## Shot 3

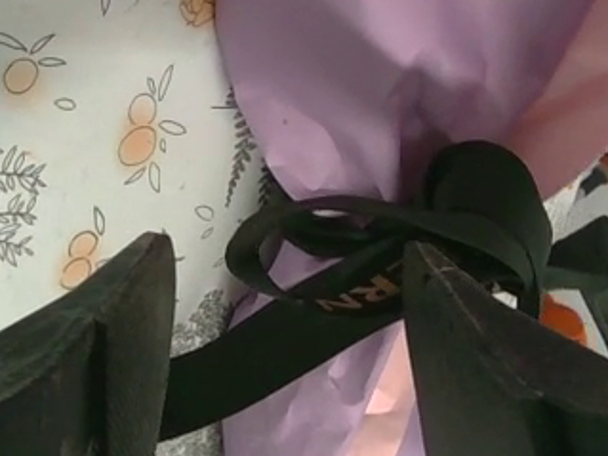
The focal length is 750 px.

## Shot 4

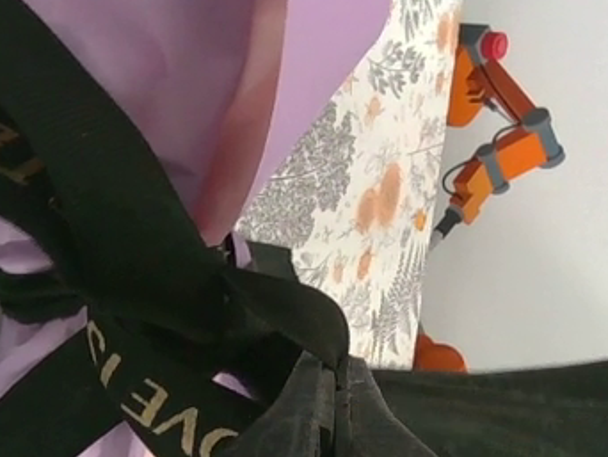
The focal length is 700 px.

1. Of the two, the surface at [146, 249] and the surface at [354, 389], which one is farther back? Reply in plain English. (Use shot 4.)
The surface at [146, 249] is more distant.
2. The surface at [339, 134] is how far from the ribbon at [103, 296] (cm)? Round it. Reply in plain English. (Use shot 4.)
That's roughly 27 cm.
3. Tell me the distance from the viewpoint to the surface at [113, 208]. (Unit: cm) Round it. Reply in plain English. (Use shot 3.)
Estimated at 20 cm.
